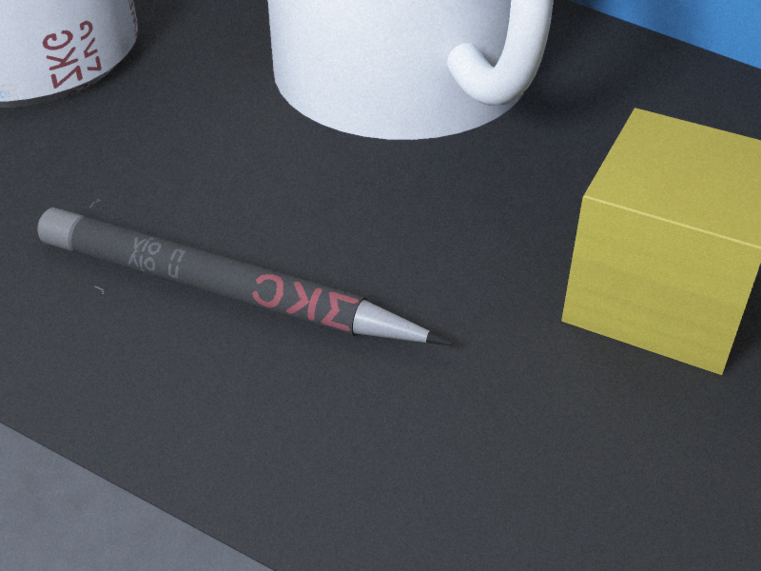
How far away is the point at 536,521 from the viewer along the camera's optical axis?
203 mm

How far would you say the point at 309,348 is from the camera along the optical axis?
0.238 meters

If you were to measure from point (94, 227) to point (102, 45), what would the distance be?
0.266 feet

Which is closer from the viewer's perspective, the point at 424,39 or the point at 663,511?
the point at 663,511

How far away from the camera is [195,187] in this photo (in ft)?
0.927

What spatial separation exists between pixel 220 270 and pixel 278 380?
0.032 m

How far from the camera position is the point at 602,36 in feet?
1.125

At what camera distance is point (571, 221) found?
0.272m

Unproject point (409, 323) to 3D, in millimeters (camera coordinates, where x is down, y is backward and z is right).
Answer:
(9, -234, 7)

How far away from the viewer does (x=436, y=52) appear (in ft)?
0.920

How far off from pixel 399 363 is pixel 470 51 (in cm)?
9.6

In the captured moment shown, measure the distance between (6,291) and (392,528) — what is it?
117 mm

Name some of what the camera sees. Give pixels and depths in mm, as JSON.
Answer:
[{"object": "cube", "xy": [669, 240], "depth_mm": 215}]

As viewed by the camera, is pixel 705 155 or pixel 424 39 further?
pixel 424 39

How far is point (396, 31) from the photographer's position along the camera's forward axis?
275mm

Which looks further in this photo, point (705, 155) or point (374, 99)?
point (374, 99)

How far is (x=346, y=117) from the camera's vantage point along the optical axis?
0.298 meters

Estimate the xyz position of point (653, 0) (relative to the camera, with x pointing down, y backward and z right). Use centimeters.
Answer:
(-9.5, -34.0, 9.1)
